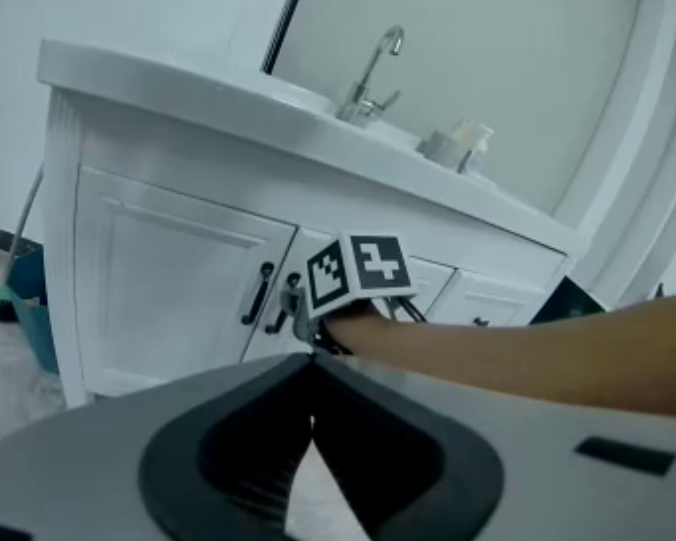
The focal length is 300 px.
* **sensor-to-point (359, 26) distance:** 0.720 metres.
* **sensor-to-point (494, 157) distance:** 1.107 metres.
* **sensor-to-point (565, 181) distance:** 1.290 metres.
